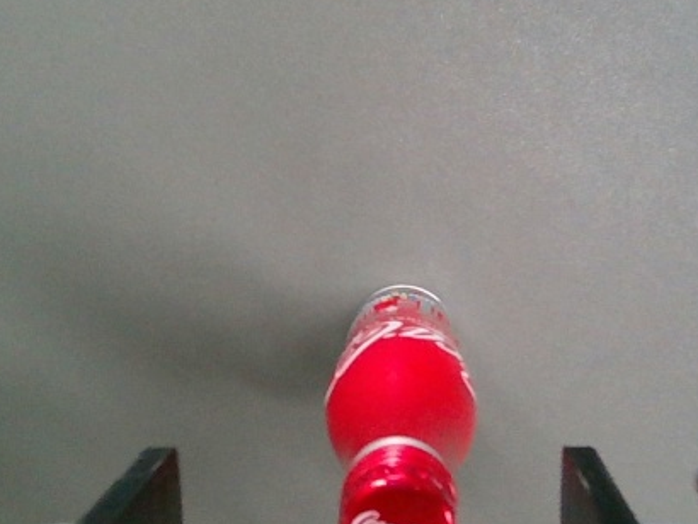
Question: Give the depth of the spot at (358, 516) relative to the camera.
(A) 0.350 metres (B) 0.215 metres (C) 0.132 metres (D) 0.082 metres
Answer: C

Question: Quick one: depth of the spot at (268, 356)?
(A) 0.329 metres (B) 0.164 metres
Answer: A

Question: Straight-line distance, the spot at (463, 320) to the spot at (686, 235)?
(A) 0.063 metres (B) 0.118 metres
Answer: B

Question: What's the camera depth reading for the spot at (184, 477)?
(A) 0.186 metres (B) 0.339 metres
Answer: B

